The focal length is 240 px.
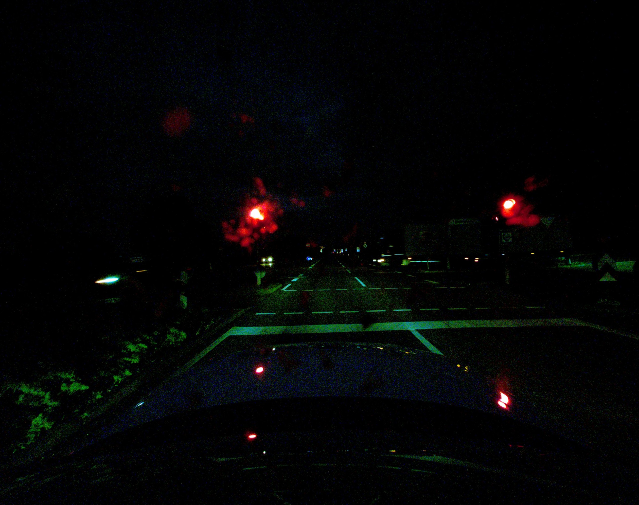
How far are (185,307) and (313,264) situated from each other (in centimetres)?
2536

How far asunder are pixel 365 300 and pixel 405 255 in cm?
1574

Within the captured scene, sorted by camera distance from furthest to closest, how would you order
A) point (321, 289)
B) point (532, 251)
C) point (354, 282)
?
point (532, 251) > point (354, 282) > point (321, 289)

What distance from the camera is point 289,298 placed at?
320 inches

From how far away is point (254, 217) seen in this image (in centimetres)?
1050

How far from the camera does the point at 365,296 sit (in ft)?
26.9

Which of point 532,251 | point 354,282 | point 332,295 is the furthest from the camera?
point 532,251

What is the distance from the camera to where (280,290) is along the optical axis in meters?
9.97

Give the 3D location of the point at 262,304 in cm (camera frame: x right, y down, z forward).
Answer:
(-186, 161, 729)

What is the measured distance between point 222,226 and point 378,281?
96.6ft

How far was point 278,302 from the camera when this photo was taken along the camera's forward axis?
24.7ft

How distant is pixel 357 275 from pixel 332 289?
5.93 meters

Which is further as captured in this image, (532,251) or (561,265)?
(532,251)

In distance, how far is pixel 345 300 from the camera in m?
7.57

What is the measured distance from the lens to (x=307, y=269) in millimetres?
22705

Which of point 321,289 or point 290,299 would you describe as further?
point 321,289

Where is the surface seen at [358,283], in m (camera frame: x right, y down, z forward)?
(1.64, 1.55, 11.52)

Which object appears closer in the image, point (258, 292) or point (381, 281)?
point (258, 292)

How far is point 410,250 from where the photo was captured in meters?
21.8

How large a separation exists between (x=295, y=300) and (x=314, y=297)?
0.72m

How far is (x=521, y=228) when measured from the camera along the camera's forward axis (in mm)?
22321

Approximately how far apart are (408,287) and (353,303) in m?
4.22

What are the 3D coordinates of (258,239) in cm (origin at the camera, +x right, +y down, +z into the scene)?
(-299, -53, 1090)
